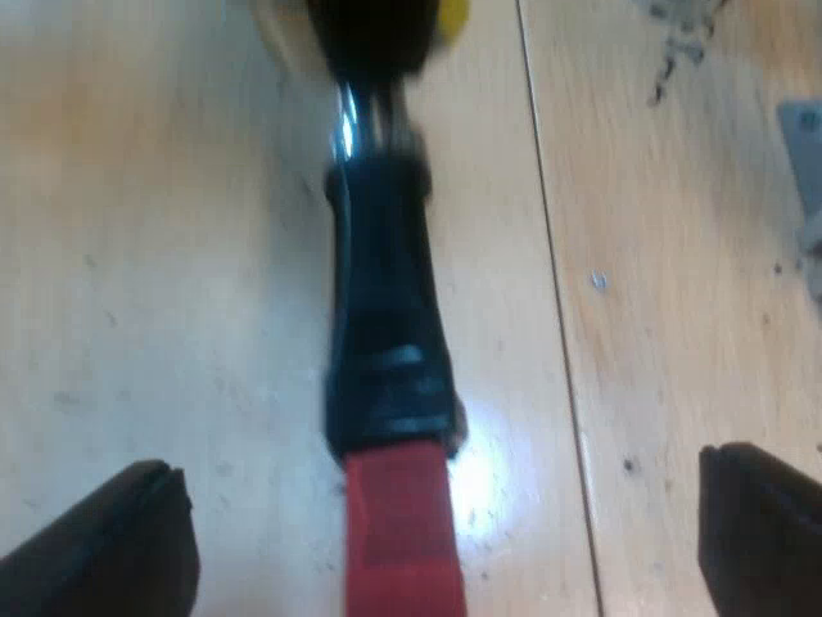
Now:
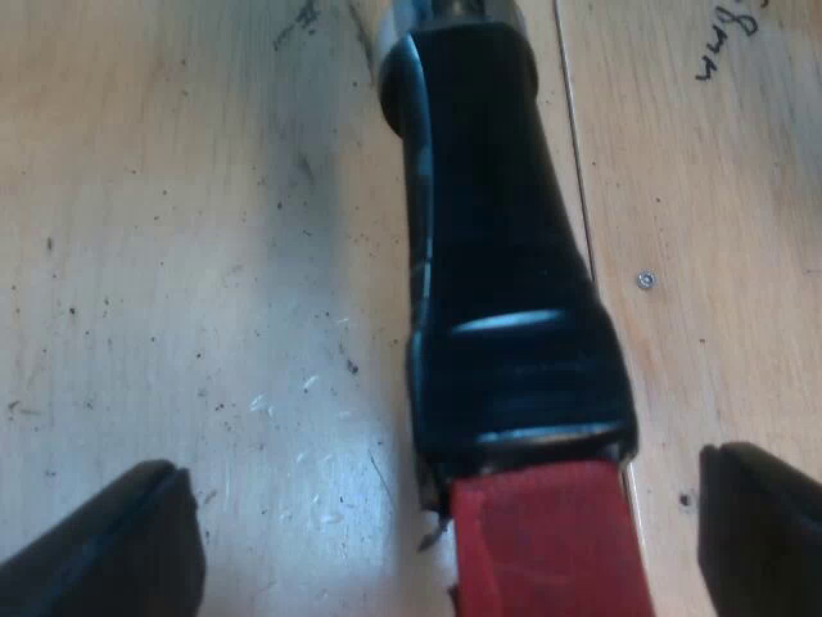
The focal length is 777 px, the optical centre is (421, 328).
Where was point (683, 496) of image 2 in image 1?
[628, 463]
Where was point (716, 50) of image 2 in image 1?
[665, 76]
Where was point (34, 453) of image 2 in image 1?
[81, 435]
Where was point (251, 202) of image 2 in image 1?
[259, 221]
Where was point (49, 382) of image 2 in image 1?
[93, 376]
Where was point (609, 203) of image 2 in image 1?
[568, 214]
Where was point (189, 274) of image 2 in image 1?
[207, 284]
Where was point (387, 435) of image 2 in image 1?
hidden
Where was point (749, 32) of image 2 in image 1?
[695, 59]
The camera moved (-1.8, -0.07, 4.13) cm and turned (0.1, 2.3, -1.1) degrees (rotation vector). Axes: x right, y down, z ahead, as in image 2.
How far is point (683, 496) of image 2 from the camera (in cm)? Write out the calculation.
In image 1: (628, 463)
Lens distortion: small
Without the rotation = (628, 463) rotated by (-0.1, -2.3, 1.1) degrees = (592, 467)
Disparity in x = 592 - 683 = -91 px
Pixels from centre = 592 - 421 = 171 px
Depth = (focal length × move right - pixels from centre × move ahead) / disparity = (777 × (-1.8) - 171 × 4.13) / (-91) = (-1398.6 - 706.23) / (-91) = -2104.83 / (-91) = 23.1 cm
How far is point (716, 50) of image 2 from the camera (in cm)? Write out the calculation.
In image 1: (665, 76)
Lens distortion: small
Without the rotation = (665, 76) rotated by (-0.1, -2.3, 1.1) degrees = (636, 85)
Disparity in x = 636 - 716 = -80 px
Pixels from centre = 636 - 421 = 215 px
Depth = (focal length × move right - pixels from centre × move ahead) / disparity = (777 × (-1.8) - 215 × 4.13) / (-80) = (-1398.6 - 887.95) / (-80) = -2286.55 / (-80) = 28.6 cm
